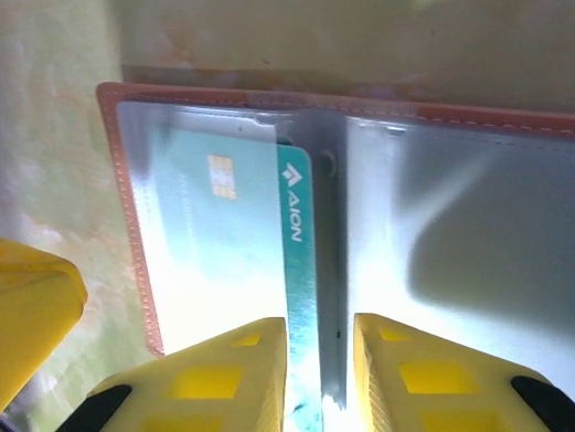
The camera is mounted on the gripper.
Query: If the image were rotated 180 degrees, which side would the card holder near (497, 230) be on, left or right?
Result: Left.
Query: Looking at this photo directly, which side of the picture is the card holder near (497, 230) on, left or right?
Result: Right.
